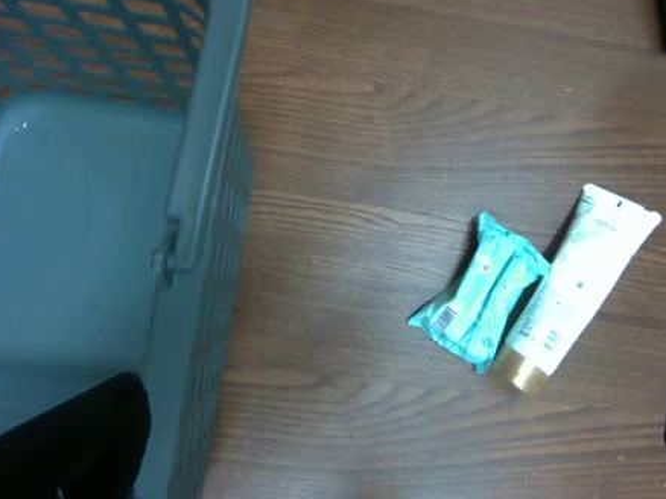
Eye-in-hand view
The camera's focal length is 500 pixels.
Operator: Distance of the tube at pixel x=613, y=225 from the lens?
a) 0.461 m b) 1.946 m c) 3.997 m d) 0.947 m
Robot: a) 0.461 m
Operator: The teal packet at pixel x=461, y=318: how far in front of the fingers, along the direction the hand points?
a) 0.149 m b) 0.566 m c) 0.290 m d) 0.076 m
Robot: c) 0.290 m
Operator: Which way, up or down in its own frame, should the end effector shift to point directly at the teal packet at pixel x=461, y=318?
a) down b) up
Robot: a) down
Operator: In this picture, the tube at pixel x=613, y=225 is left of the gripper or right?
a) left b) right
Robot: b) right
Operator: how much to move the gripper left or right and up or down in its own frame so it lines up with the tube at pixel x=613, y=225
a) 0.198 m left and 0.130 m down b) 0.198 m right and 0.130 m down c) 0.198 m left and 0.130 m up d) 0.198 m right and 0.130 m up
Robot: b) 0.198 m right and 0.130 m down
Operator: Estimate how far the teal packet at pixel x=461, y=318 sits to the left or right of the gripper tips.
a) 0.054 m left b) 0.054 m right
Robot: b) 0.054 m right
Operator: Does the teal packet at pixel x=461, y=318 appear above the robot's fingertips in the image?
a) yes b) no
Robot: a) yes
